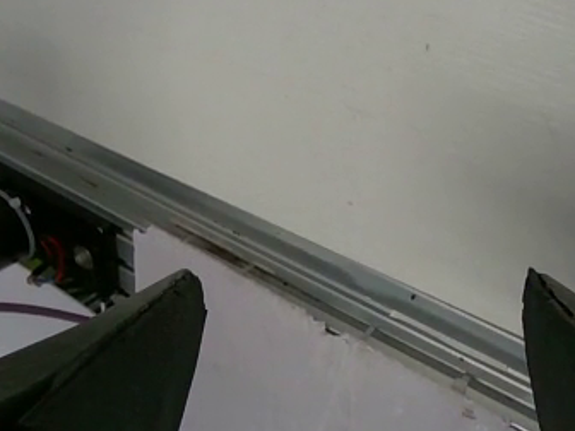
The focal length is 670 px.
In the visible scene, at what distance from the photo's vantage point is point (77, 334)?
0.358 ft

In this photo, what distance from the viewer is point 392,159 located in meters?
0.340

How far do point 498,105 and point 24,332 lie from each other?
0.537 m

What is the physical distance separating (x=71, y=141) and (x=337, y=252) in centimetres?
23.0

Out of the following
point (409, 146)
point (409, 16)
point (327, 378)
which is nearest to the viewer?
point (409, 16)

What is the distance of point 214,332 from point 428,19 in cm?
28.5

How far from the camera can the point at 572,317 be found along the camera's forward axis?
107mm

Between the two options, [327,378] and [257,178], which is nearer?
[257,178]

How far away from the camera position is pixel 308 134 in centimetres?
36.8

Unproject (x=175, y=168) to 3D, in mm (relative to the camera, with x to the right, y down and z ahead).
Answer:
(-71, -31, 449)

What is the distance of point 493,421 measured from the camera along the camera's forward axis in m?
0.366

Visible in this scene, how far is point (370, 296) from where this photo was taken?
1.306ft

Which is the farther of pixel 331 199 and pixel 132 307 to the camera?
pixel 331 199

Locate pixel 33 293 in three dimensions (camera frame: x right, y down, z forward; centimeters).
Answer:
(-22.2, 6.9, 63.4)

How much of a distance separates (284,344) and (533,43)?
10.30 inches

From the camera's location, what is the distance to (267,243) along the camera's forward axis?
0.427 m

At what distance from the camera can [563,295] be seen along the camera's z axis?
4.76 inches

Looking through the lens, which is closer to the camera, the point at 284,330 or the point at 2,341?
the point at 284,330

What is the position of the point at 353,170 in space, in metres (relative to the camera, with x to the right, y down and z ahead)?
(0.036, -0.024, 0.359)

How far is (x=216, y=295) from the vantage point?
1.552 ft

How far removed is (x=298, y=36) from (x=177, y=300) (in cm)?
23.8

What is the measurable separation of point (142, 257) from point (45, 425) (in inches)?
16.82

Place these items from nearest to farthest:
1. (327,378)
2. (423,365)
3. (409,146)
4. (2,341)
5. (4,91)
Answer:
(409,146), (423,365), (327,378), (4,91), (2,341)
